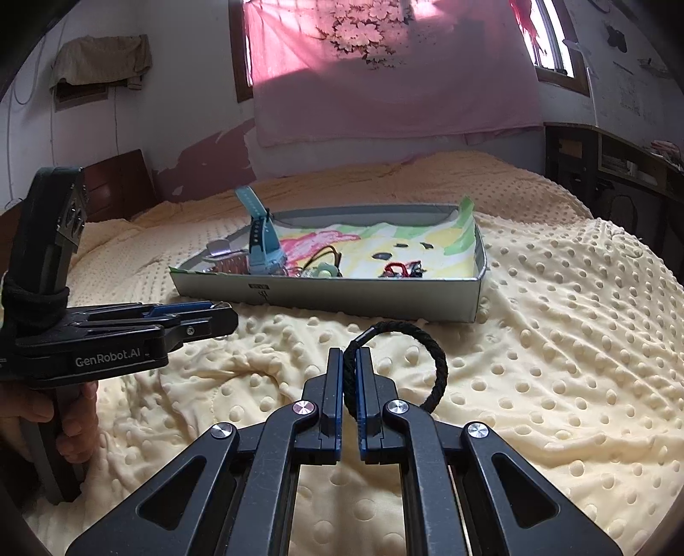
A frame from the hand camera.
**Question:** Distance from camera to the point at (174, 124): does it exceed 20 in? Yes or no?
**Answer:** yes

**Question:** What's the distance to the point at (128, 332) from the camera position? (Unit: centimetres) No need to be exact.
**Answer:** 8

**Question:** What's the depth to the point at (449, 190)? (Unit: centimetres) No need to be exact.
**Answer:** 58

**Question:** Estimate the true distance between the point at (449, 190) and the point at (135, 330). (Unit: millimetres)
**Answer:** 658

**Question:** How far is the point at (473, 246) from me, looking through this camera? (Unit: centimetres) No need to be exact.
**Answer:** 24

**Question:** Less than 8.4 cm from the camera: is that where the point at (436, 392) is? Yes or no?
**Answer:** no

